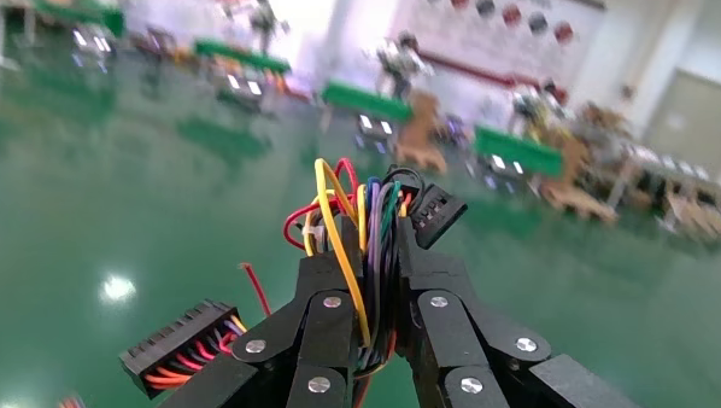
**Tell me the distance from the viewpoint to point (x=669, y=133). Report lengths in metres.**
Its depth is about 6.99 m.

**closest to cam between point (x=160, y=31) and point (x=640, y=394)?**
Point (x=640, y=394) is nearer.

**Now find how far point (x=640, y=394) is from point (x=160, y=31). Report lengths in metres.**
They're about 5.49 m apart.

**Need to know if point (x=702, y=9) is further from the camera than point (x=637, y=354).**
Yes.

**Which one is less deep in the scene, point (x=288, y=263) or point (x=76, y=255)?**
Should be point (x=76, y=255).

